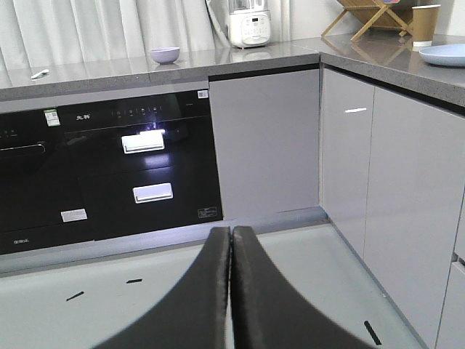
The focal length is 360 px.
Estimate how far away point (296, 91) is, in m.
1.503
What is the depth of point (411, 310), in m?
1.026
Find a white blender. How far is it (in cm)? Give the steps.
Pixel: (248, 22)
Endpoints: (229, 24), (270, 24)
Size in pixels = 270 - 229 = 41 px
Actual size ≈ 21.3 cm
Distance from the camera = focal length * actual size / size in pixels = 360 * 21.3 / 41 = 187.0 cm
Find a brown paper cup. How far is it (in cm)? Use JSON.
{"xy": [425, 25], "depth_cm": 126.6}
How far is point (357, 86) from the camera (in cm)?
118.9
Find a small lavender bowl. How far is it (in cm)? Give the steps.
Pixel: (165, 55)
Endpoints: (150, 55), (179, 55)
Size in pixels = 179 - 150 = 29 px
Actual size ≈ 11.8 cm
Distance from the camera = focal length * actual size / size in pixels = 360 * 11.8 / 29 = 146.5 cm
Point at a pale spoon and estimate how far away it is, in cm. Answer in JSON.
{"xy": [40, 75], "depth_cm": 155.0}
